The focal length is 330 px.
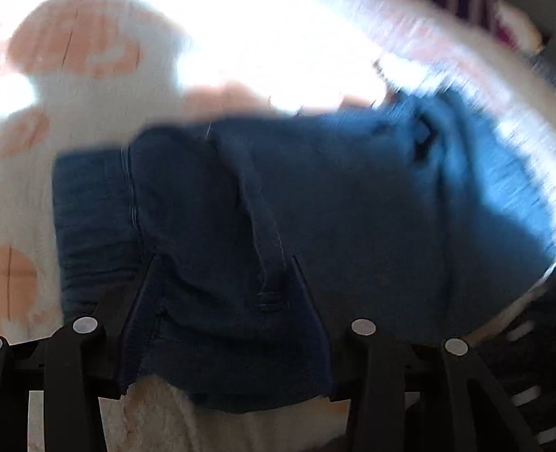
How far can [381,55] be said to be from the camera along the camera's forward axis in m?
0.407

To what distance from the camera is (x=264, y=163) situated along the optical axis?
0.564ft

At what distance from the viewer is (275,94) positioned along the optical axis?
280 mm

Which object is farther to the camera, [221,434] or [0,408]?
[221,434]

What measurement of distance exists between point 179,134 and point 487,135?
1.170ft

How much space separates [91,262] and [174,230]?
36 millimetres

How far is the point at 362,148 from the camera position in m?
0.221

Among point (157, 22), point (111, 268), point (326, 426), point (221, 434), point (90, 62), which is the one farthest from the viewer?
point (157, 22)

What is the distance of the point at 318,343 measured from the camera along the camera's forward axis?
8.3 cm

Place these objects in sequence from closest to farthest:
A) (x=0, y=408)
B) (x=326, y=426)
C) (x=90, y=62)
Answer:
(x=0, y=408), (x=326, y=426), (x=90, y=62)

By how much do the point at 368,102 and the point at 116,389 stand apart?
1.084 ft

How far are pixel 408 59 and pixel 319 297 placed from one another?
1.535ft

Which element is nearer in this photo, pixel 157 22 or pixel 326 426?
pixel 326 426

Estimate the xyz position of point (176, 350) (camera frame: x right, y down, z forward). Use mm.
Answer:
(-38, 50, 120)

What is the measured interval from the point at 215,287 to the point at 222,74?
0.746 ft

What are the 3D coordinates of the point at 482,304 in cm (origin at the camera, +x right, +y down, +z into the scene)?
(15.6, 6.3, 20.9)

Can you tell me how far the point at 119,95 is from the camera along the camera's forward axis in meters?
0.228

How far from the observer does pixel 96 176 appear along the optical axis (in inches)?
4.95

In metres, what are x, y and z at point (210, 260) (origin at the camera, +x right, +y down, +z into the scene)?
(-0.027, 0.014, 0.129)

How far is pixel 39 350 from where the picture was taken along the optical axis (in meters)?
0.064

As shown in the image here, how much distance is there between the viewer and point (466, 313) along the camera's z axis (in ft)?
0.658

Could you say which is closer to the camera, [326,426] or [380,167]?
[326,426]

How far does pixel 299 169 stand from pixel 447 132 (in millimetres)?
189
